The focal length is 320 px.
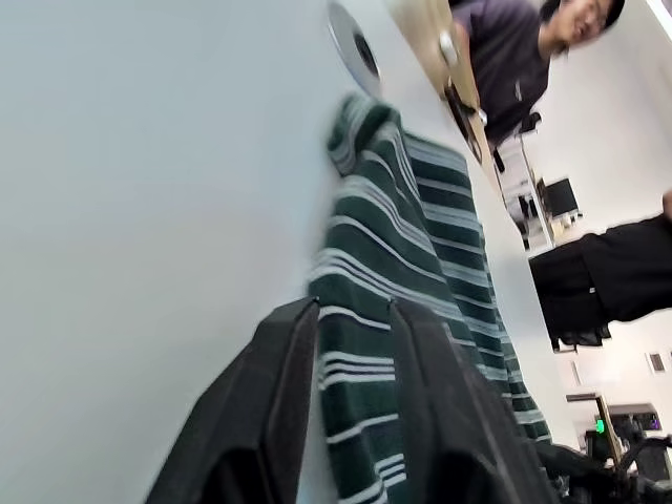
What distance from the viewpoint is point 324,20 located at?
0.763 ft

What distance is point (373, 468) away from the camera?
120 mm

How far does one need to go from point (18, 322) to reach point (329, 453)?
101mm

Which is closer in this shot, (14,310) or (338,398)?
(14,310)

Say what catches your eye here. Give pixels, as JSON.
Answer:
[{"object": "small green lit sign", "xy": [599, 425]}]

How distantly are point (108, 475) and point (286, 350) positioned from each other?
5.5 cm

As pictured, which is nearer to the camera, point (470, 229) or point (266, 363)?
point (266, 363)

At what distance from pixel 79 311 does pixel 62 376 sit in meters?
0.016

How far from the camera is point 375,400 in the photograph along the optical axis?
13.1cm

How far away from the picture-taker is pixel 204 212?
0.114m

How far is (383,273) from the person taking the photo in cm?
16.0

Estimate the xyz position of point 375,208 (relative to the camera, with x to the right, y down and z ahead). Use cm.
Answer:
(1.8, -3.5, 17.3)

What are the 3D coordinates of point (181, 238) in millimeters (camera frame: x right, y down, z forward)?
(-53, -11, 105)

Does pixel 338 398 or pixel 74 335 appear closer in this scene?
pixel 74 335

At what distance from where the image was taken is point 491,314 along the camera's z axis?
0.944 feet

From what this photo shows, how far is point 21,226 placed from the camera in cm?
7.6

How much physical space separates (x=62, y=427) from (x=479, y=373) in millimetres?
94

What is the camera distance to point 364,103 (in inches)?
8.03
